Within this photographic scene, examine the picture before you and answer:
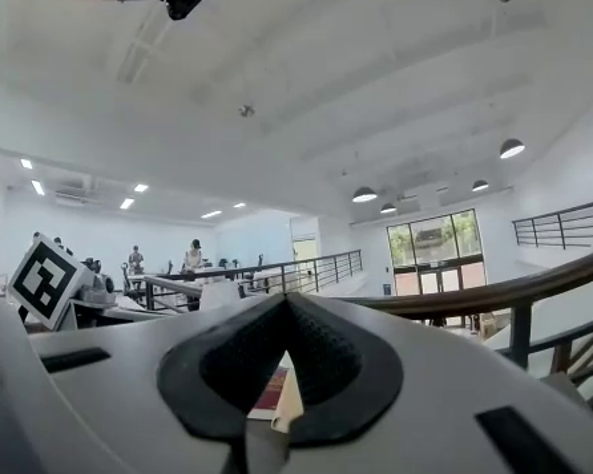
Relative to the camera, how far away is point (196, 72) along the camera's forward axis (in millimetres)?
1915

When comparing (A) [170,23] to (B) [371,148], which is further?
(B) [371,148]

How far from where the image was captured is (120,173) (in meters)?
1.968

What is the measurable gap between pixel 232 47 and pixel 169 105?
1.297 m

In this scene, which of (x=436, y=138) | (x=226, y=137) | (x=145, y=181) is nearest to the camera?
(x=145, y=181)

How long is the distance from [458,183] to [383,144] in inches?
118.26

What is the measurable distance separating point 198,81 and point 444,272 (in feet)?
26.103

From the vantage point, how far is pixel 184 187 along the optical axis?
8.888ft

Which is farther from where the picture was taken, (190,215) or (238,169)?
(190,215)

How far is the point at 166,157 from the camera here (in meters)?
2.399

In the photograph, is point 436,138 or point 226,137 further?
point 436,138

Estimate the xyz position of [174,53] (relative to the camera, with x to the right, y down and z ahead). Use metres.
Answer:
(-1.501, -2.162, 1.544)

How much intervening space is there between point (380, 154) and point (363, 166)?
542 millimetres

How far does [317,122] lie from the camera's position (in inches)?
133.72

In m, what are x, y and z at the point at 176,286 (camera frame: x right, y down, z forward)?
(-0.960, 0.431, 1.493)

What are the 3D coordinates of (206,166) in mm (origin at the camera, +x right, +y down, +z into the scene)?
(-1458, -1100, 2909)

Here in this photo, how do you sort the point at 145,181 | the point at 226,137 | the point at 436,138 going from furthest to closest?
1. the point at 436,138
2. the point at 226,137
3. the point at 145,181

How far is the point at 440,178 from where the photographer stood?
16.677 ft

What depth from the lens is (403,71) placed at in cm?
222.2

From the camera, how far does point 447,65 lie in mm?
1994

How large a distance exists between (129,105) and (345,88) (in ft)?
10.657

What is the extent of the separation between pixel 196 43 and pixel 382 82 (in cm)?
281.5

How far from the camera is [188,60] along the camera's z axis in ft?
5.590
